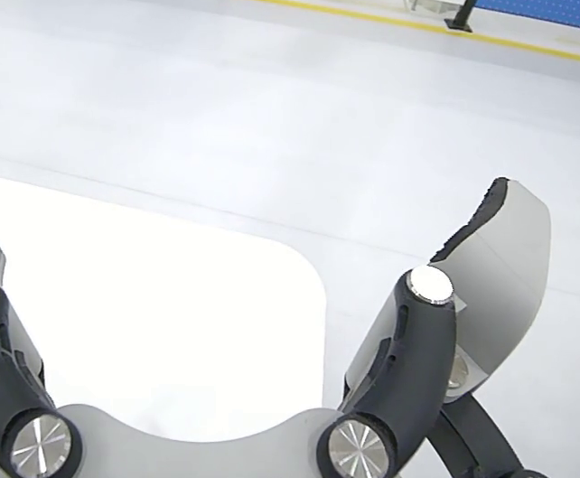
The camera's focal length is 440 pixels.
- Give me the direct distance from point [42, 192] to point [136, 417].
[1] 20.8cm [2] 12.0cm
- 1
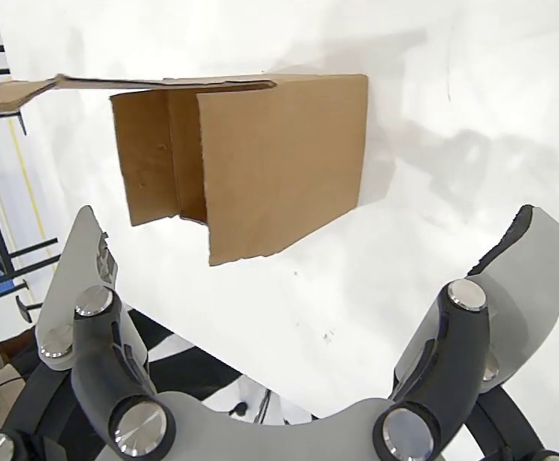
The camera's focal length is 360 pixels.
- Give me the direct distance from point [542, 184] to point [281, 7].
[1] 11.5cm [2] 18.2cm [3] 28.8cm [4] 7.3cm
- 2
